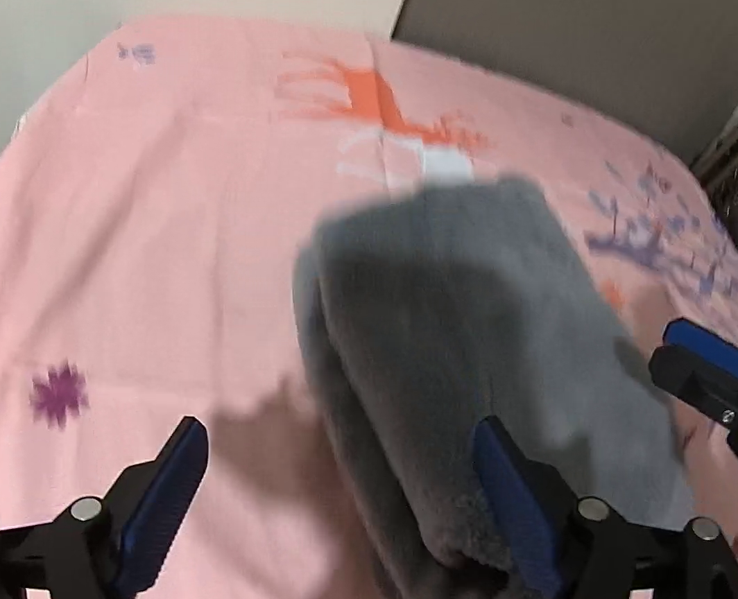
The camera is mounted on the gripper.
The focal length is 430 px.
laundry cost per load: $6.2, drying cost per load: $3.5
At what distance from the camera does the spot at x=281, y=363 appear (centimetres)? Leave out the unit. 22.1
Depth estimate for the spot at x=391, y=86, please. Report lengths in centimetres. Leave out the unit. 45.0
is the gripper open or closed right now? it's open, with a wide gap between the fingers.
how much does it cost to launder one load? it costs $6.2 per load.
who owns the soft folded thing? i can't tell who owns it from the photo.
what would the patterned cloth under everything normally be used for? a cloth like that is normally used to cover a surface such as a table or bed.
Let me know the depth of the pink sheet at x=123, y=220. Report lengths in centimetres. Leave out the unit. 24.3
